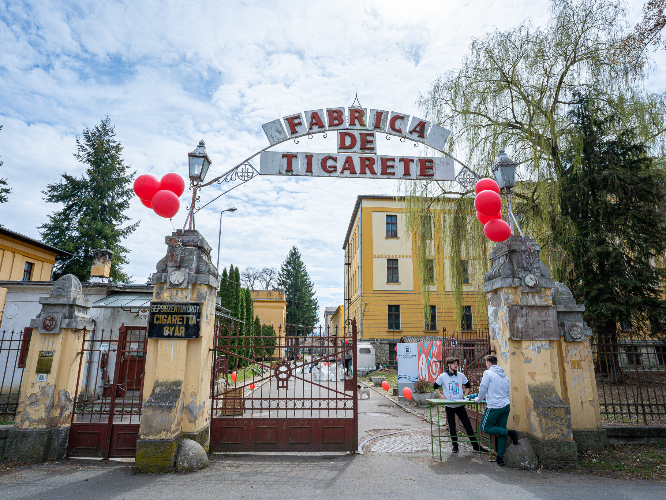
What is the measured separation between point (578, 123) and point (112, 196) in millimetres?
30864

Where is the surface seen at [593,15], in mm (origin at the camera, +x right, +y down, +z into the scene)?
(7926, -7130, 11837)

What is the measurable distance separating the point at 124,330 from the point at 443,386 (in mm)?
6102

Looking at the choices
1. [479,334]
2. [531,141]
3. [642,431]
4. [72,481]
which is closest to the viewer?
[72,481]

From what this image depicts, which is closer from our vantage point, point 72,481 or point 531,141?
point 72,481

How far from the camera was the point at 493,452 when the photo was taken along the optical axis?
274 inches

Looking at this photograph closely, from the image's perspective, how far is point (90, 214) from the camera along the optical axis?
1143 inches

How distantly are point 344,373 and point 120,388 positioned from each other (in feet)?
15.1

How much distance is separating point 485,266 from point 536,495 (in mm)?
7654

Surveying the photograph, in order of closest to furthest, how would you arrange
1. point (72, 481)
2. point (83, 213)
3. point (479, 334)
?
point (72, 481) < point (479, 334) < point (83, 213)

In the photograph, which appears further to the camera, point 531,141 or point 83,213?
point 83,213

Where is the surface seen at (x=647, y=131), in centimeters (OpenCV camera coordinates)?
(940, -354, 1162)

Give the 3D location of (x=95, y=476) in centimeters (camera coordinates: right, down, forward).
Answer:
(-369, 352, 602)

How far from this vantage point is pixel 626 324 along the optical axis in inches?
549

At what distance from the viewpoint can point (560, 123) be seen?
1227 cm

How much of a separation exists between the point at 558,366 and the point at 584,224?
895cm

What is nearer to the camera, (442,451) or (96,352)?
(442,451)

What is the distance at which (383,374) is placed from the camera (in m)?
25.9

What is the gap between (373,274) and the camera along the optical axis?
31.8 meters

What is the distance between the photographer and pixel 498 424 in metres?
6.50

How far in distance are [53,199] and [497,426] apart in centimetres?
3376

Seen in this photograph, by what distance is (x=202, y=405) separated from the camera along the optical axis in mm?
6838

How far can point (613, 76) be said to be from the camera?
11620mm
